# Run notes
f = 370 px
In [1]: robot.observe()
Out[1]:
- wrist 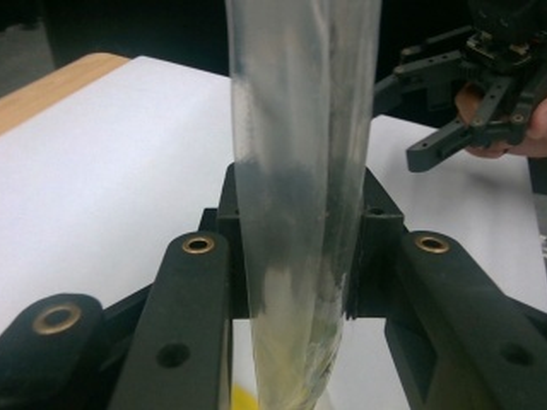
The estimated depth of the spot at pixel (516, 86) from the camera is 251 mm.
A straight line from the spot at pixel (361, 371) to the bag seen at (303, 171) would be 198 mm long.
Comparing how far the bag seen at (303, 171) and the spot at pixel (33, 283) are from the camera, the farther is the spot at pixel (33, 283).
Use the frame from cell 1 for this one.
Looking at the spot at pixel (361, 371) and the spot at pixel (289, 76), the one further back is the spot at pixel (361, 371).
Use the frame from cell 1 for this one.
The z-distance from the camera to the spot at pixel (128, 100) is 439 mm.
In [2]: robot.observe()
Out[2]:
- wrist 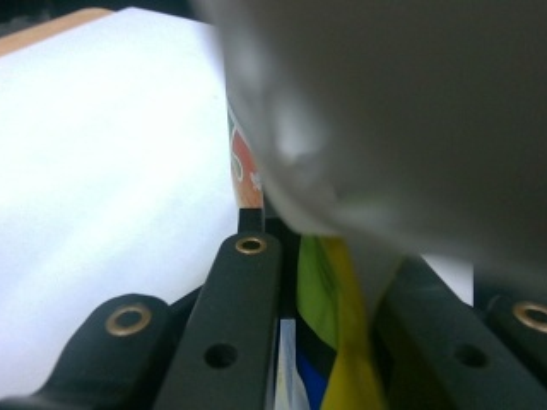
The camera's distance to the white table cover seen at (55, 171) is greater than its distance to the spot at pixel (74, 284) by 70 mm.
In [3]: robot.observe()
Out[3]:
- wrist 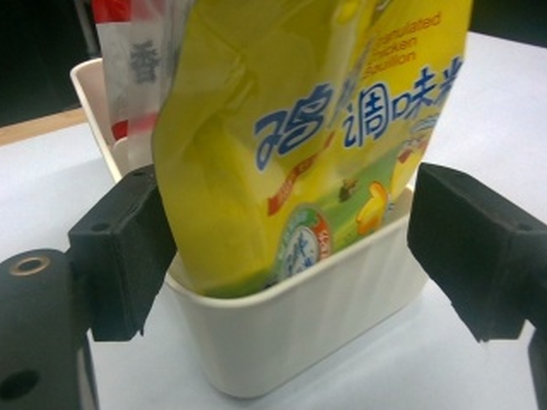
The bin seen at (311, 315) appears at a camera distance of 142 mm.
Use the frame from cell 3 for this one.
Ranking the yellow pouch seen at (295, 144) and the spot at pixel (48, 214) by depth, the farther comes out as the spot at pixel (48, 214).
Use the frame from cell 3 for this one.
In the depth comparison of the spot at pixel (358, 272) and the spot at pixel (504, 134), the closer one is the spot at pixel (358, 272).
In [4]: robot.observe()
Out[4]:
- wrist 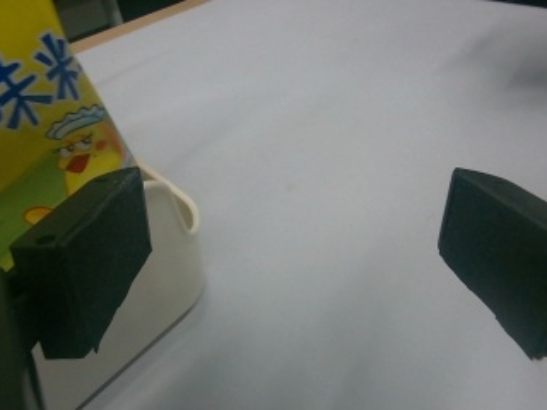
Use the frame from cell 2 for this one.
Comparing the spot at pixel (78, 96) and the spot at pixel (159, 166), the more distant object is the spot at pixel (78, 96).
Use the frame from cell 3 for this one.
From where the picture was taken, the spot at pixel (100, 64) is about 253 mm away.
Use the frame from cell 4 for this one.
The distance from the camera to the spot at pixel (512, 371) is 157 mm.
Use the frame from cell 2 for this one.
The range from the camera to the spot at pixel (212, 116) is 355 mm.
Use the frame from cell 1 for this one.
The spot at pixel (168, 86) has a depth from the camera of 469 mm.
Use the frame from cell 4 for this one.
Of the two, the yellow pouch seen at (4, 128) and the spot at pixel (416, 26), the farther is the spot at pixel (416, 26).
